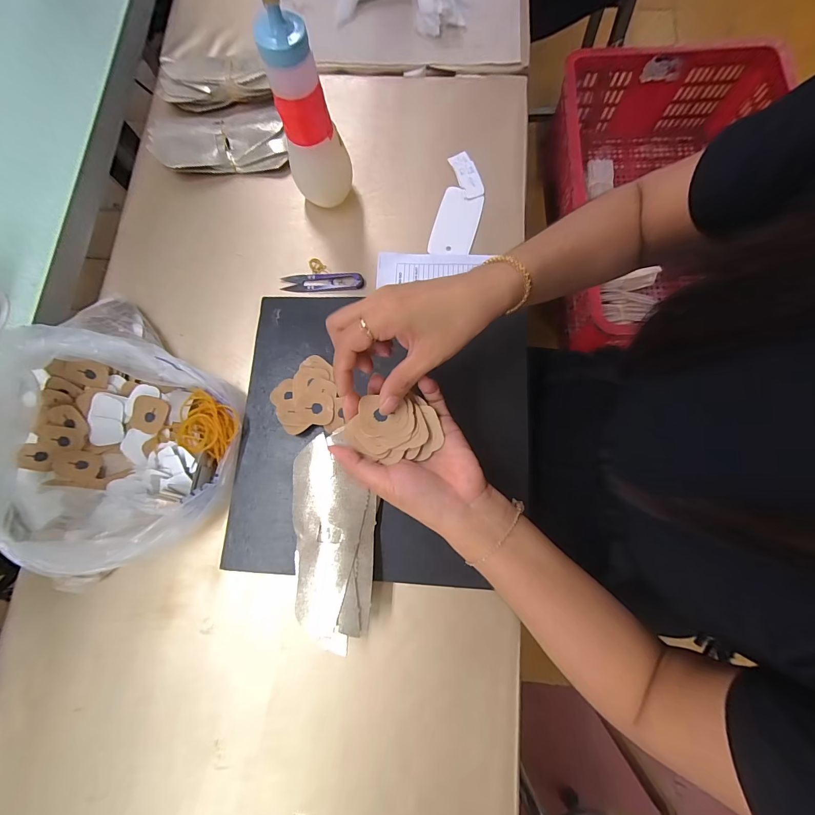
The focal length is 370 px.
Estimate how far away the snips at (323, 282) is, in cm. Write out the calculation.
Endpoints: (283, 283), (364, 280)
True span ≈ 10.1 cm
Apparent span = √((364 − 283)² + (283 − 280)²) = 81 px
Distance from the camera = focal length × true span ÷ apparent span = 370 × 10.1 ÷ 81 = 46.1 cm
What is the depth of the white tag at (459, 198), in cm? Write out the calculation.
Endpoints: (465, 151), (439, 255)
True span ≈ 13.7 cm
Apparent span = √((465 − 439)² + (255 − 151)²) = 107 px
Distance from the camera = focal length × true span ÷ apparent span = 370 × 13.7 ÷ 107 = 47.4 cm
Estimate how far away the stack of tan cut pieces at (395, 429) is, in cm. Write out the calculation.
Endpoints: (341, 433), (444, 433)
True span ≈ 8.3 cm
Apparent span = 444 − 341 = 103 px
Distance from the camera = focal length × true span ÷ apparent span = 370 × 8.3 ÷ 103 = 29.8 cm
